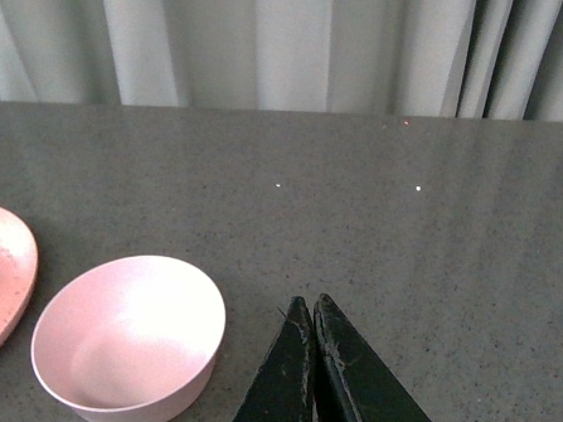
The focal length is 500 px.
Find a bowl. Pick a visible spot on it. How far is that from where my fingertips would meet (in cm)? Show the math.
Where the fingertips would meet: at (310, 310), depth ≈ 10.0 cm
Bowl: at (126, 342), depth ≈ 36.3 cm
Ahead = object depth − fingertip depth = 36.3 − 10.0 = 26.3 cm
Right of the fingertips ≈ -11.3 cm
Down from the fingertips ≈ 8.3 cm
Distance = √(ahead² + right² + down²) = √(26.3² + (-11.3)² + 8.3²) = 29.8 cm
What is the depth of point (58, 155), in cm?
59.5
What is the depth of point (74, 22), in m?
0.665
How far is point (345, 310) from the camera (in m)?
0.391
